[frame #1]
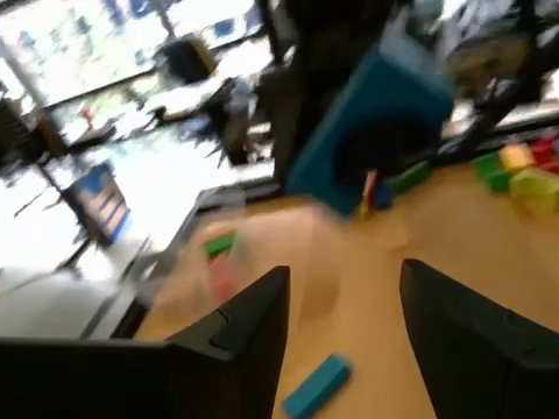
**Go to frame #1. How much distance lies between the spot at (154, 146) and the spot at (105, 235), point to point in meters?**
~1.17m

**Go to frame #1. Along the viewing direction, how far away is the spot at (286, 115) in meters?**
~0.19m

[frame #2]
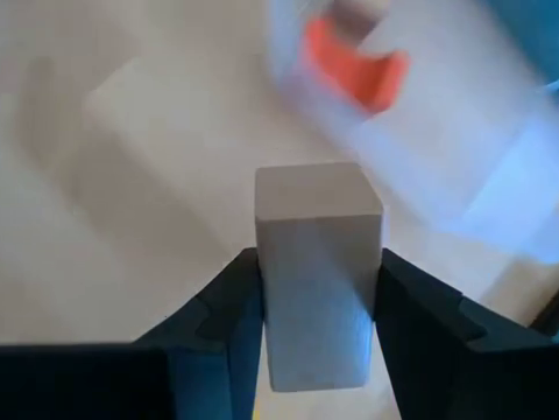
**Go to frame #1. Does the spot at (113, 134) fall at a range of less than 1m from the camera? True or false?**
false

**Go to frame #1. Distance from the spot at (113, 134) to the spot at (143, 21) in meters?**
~1.56m

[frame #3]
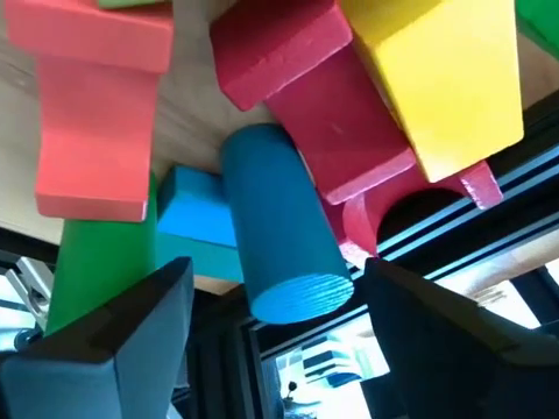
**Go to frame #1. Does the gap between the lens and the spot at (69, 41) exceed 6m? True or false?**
false

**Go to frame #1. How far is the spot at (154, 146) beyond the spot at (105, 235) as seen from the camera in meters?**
~0.87m

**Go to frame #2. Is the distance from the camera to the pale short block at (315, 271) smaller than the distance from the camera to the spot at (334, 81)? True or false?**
true

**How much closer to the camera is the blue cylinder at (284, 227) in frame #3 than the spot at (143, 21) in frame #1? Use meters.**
3.01m

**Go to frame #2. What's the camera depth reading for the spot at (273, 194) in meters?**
~0.10m

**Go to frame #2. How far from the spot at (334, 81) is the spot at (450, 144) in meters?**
~0.10m

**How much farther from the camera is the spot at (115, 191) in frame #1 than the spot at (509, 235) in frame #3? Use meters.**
2.81m

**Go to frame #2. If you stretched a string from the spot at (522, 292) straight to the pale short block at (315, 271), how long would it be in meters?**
~0.25m

